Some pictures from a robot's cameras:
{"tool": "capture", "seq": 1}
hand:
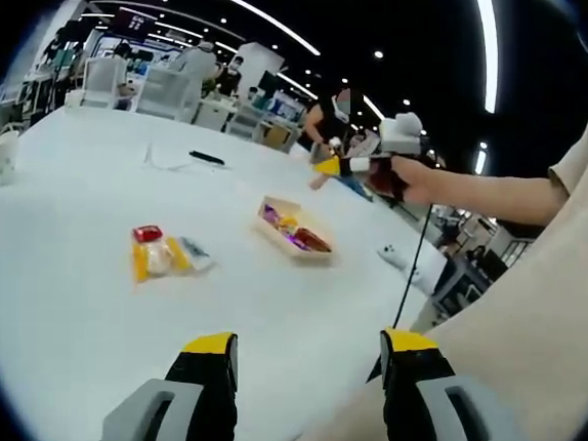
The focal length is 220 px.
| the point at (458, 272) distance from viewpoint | 90.0 inches |
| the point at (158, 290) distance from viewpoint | 8.2 inches |
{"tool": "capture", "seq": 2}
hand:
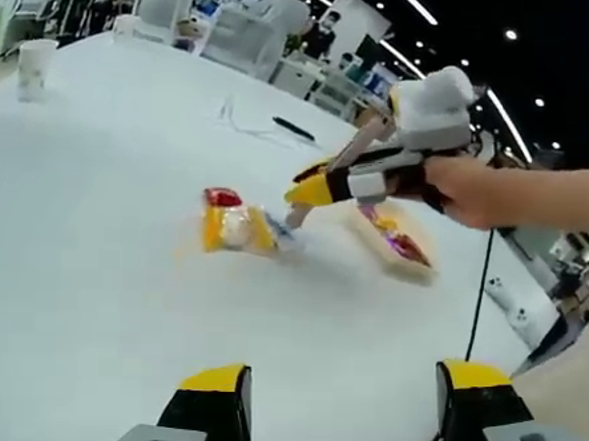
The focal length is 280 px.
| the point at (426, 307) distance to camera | 15.0 inches |
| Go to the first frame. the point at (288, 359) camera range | 8.7 inches |
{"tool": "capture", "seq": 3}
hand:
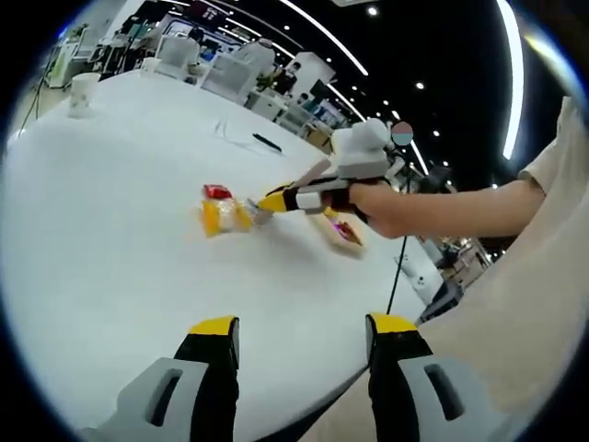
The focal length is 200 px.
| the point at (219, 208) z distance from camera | 9.6 inches |
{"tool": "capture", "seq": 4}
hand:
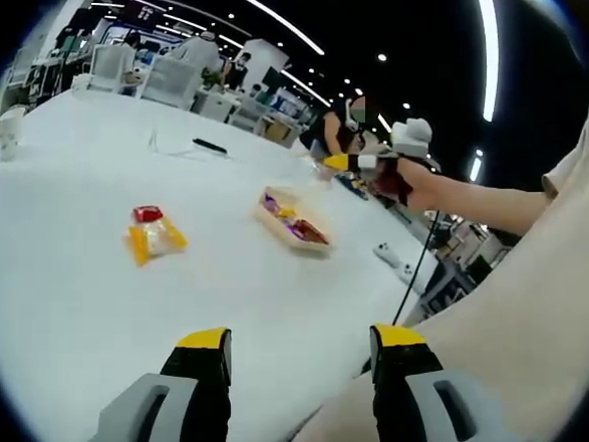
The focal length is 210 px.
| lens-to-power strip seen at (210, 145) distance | 23.1 inches |
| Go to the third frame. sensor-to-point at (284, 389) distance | 5.7 inches |
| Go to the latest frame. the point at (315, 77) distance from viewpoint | 185.3 inches |
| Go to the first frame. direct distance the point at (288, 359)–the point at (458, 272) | 122.0 inches |
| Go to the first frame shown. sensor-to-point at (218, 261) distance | 12.1 inches |
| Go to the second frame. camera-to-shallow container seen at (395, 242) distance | 16.8 inches |
